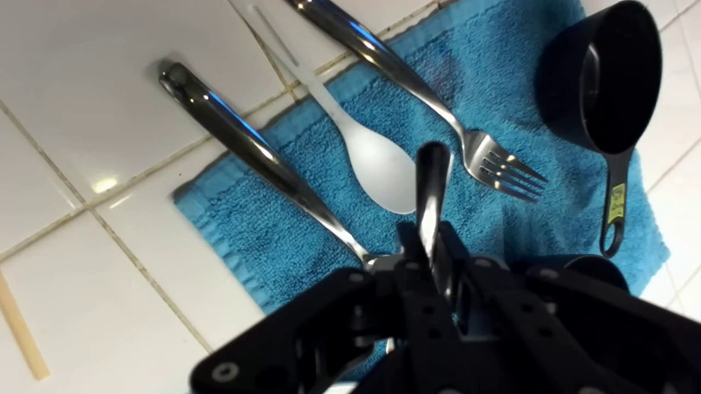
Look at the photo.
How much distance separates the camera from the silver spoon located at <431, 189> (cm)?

approximately 15 cm

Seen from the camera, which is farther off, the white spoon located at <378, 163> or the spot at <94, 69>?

the white spoon located at <378, 163>

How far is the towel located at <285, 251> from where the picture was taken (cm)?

approximately 22 cm

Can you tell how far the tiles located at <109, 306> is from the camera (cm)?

approximately 19 cm

